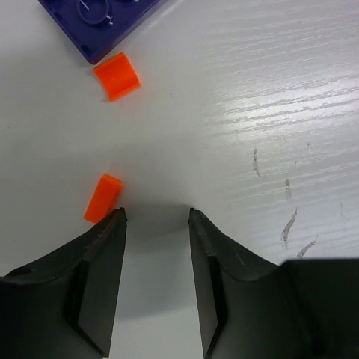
To be in line with the dark blue lego at (103, 18), the fingertips should slide 0.02m left.
The lateral correction needed for the small orange lego at (103, 198) is to the left.
Along the tool axis, the dark blue lego at (103, 18) sits beyond the tool tip by 0.05m.
